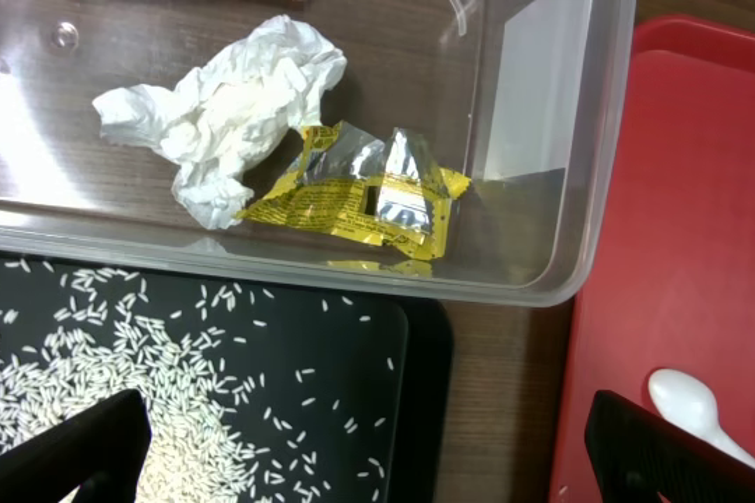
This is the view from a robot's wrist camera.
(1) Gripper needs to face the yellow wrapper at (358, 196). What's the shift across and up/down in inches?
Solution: left: 0.2 inches, then up: 0.4 inches
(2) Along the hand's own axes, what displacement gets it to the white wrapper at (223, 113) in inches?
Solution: left: 2.4 inches, then up: 1.6 inches, then forward: 5.0 inches
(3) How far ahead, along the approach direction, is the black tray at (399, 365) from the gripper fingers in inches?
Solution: 4.7 inches
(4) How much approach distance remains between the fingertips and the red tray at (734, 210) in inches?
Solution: 7.8 inches
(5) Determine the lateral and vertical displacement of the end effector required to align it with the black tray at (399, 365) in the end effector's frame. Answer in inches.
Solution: right: 0.6 inches, then down: 3.4 inches
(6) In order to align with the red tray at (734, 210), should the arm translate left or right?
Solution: right
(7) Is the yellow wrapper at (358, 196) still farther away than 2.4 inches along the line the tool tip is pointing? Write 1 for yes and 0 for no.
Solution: 1
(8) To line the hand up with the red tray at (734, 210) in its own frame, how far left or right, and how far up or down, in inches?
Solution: right: 9.1 inches, then down: 1.1 inches
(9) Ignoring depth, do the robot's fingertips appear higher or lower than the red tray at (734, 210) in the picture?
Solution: lower
